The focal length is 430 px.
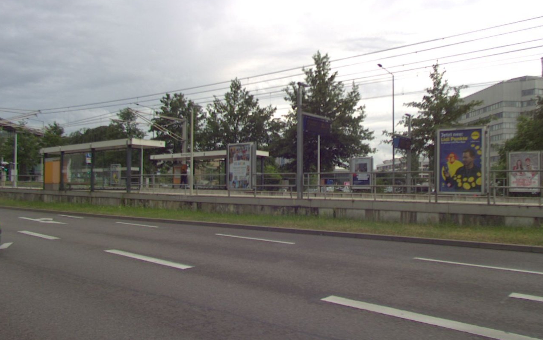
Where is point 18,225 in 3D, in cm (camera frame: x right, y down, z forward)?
(-958, 203, 1668)

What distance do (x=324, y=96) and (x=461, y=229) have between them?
98.9ft

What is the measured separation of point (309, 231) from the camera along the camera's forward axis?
38.7ft

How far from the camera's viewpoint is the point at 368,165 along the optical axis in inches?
973

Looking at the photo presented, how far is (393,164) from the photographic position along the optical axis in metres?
38.0

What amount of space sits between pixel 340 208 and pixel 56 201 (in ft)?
66.1

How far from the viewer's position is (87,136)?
72.5 m

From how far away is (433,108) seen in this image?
33664 millimetres

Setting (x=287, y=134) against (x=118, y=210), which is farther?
(x=287, y=134)

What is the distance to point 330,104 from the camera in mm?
42171

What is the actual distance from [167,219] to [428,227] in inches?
382

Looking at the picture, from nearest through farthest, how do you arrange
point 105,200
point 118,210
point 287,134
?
1. point 118,210
2. point 105,200
3. point 287,134

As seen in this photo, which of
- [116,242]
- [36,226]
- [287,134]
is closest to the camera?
[116,242]

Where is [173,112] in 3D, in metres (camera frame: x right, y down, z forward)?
(-12.57, -7.20, 55.81)

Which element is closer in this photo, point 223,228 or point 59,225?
point 223,228

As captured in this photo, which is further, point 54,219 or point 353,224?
point 54,219

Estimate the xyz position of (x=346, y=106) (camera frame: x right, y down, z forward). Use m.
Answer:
(7.70, -6.33, 43.34)

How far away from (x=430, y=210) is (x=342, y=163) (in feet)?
113

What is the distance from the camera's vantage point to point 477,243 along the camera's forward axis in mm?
8980

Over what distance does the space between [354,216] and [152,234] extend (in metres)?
6.32

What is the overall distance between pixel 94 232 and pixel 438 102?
3121 centimetres

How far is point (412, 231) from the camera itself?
10.9 meters

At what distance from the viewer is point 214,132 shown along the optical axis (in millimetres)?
46955
